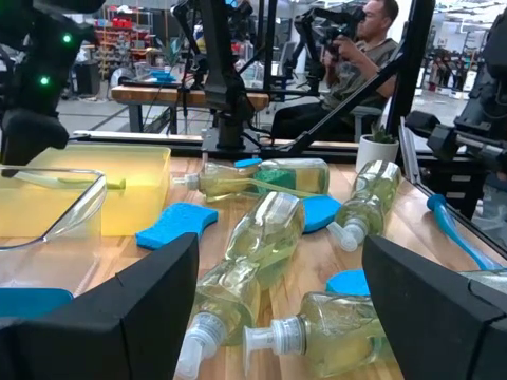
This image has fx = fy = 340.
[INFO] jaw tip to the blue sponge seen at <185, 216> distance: 15 in
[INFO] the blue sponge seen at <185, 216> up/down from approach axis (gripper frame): 5 in down
